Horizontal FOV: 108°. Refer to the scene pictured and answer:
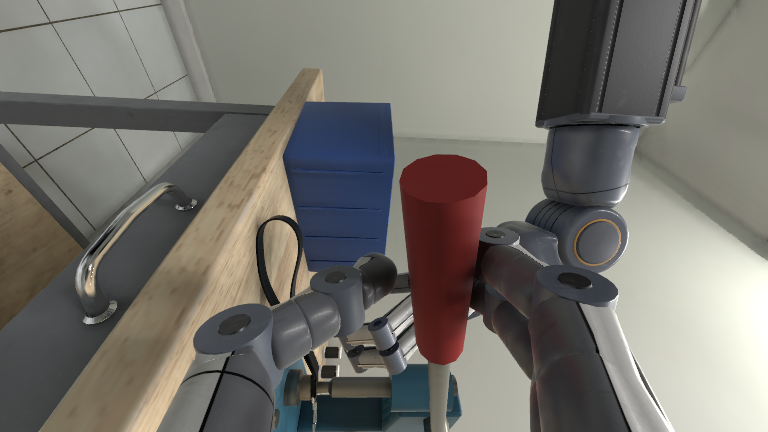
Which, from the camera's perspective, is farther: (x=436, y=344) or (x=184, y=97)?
(x=184, y=97)

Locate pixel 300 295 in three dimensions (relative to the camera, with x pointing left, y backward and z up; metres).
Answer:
(0.028, -0.095, -0.027)

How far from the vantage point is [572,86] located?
232 millimetres

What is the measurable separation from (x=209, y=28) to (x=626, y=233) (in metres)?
1.804

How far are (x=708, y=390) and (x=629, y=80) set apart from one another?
1.023 meters

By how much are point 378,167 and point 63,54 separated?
4.089ft

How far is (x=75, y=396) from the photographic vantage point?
0.126 metres

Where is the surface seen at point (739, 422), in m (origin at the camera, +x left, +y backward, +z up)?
(-0.873, -0.692, -0.507)

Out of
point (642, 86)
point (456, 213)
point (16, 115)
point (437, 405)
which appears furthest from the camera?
point (16, 115)

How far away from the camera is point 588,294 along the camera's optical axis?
0.066 meters

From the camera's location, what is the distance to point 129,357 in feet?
0.456

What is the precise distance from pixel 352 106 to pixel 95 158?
1158 mm

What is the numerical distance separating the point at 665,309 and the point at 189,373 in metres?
1.324

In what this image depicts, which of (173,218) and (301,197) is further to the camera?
(301,197)

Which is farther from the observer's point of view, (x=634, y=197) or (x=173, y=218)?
(x=634, y=197)

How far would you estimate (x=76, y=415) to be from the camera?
4.75 inches

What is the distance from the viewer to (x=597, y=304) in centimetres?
6.3

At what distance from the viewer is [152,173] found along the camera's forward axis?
127.2cm

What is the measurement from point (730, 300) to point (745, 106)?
0.985 meters

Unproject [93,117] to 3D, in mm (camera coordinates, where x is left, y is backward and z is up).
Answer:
(523, -507, 177)

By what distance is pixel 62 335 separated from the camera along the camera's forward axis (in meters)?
0.199

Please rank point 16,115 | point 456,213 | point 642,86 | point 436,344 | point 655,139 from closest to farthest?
point 456,213 → point 436,344 → point 642,86 → point 16,115 → point 655,139

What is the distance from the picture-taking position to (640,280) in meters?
1.011
